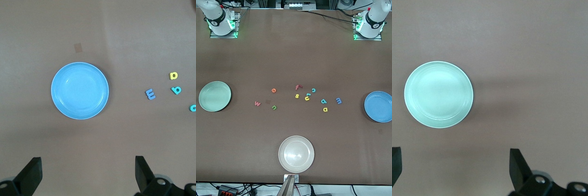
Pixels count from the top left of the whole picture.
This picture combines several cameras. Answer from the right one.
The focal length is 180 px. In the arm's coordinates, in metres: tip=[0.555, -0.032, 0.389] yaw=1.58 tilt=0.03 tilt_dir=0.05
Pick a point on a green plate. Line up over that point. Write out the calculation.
Green plate: at (438, 94)
Going straight down, the gripper lands at: (464, 86)
Offset right in the image ≈ -0.076 m
Offset up in the image ≈ -0.024 m
Image right, in the arm's axes = (cos(yaw), sin(yaw)) = (cos(1.58), sin(1.58)) = (-0.009, 1.000)
Image up, in the arm's axes = (-sin(yaw), cos(yaw)) = (-1.000, -0.009)
Move = offset right × image right + offset up × image up = -0.076 × (-0.009, 1.000) + (-0.024) × (-1.000, -0.009) = (0.025, -0.076) m
New position = tip + move = (0.555, -0.032) + (0.025, -0.076) = (0.580, -0.108) m
Length of the move = √(0.025² + (-0.076)²) = 0.080 m
Lined up before moving (within 0.02 m)? 0.080 ≥ 0.02, so no
